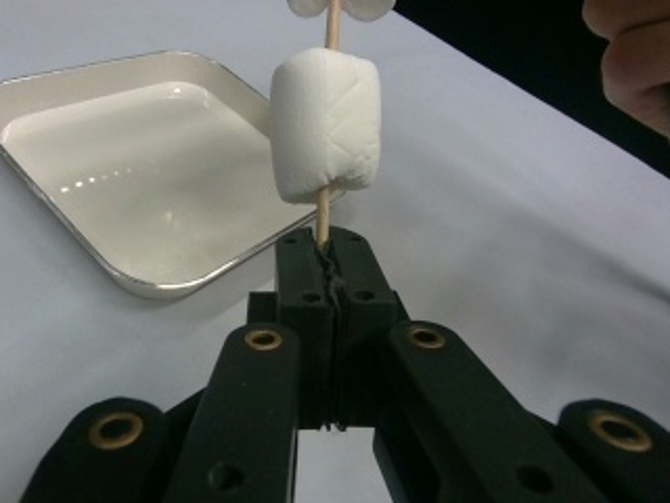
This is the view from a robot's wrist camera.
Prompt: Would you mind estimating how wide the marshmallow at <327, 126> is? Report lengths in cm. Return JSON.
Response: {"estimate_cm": 2.6}

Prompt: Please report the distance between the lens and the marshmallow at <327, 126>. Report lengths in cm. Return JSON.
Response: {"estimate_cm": 9.9}

